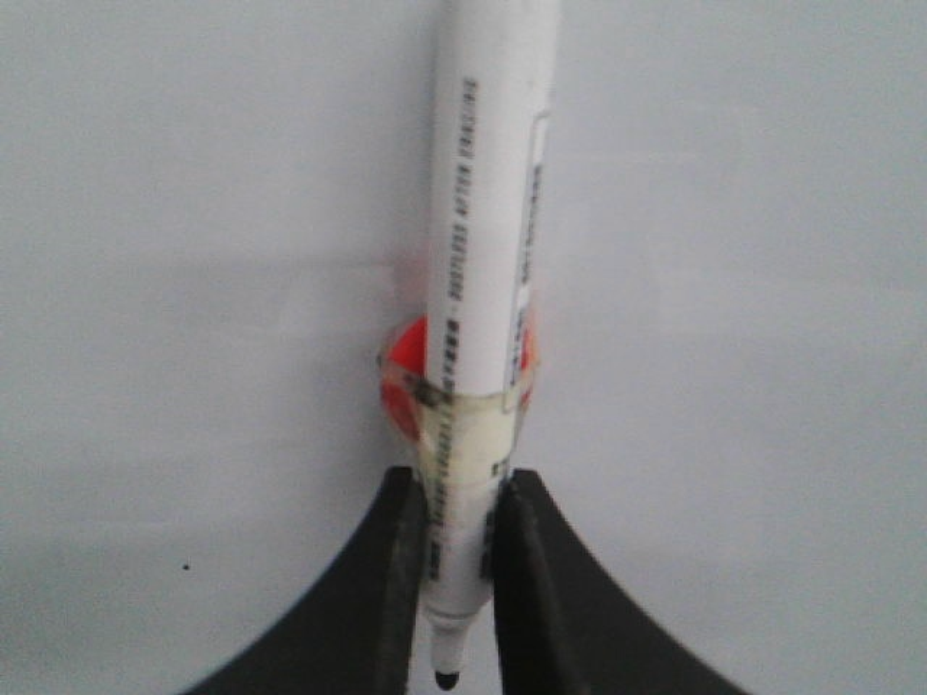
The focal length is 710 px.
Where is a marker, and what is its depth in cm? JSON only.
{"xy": [497, 44], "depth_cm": 7.7}
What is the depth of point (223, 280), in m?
0.13
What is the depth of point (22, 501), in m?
0.16
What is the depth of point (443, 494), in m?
0.11
